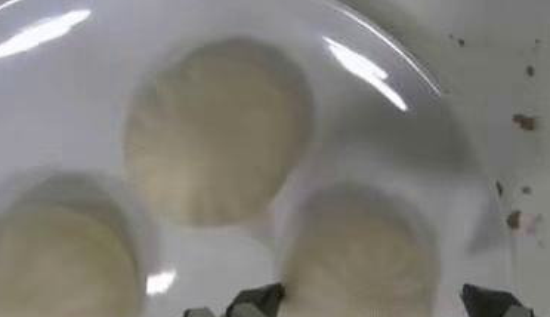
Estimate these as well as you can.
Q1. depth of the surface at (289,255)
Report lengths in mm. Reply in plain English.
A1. Somewhere near 247 mm.

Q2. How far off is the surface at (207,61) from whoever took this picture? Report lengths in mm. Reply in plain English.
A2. 248 mm or so.

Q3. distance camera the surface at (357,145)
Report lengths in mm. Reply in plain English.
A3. It's about 251 mm away.

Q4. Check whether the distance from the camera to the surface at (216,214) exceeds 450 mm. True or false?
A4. False

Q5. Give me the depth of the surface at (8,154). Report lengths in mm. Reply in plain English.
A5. It's roughly 250 mm from the lens.

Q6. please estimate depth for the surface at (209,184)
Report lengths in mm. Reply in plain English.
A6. Its depth is about 235 mm.

